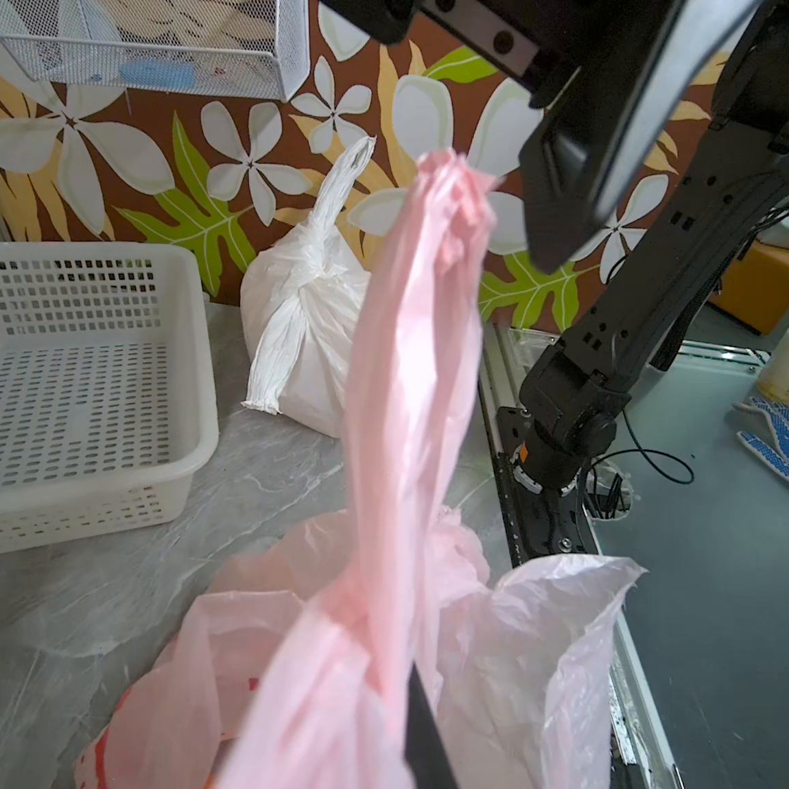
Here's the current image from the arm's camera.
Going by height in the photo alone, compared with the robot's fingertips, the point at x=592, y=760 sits lower.
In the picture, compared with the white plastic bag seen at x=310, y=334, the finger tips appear lower.
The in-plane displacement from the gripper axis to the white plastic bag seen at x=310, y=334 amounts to 0.069 metres left and 0.059 metres down.
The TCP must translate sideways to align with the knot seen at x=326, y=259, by 0.057 metres left.
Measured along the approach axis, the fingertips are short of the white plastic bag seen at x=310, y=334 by 0.380 metres.
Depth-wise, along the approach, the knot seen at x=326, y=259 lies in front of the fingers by 0.443 metres.
